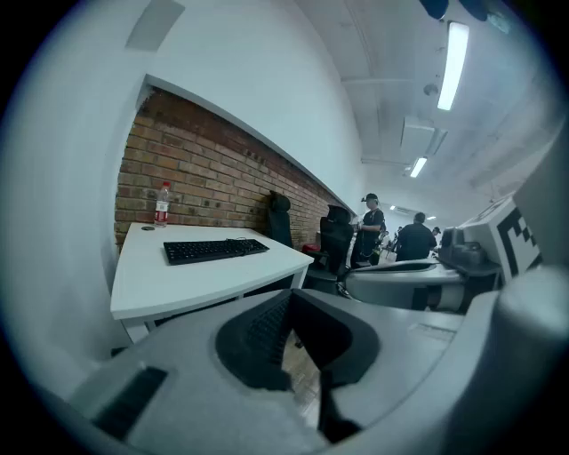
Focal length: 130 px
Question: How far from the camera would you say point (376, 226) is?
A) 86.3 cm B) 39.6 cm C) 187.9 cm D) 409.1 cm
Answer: C

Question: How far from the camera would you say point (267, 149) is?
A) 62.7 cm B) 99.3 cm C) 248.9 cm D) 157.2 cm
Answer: B

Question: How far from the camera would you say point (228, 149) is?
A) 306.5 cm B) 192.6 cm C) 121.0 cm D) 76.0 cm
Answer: D

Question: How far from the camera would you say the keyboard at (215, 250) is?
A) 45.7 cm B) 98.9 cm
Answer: A

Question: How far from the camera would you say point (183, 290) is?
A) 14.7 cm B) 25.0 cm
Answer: B

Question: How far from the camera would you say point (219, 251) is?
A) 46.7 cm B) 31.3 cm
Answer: A

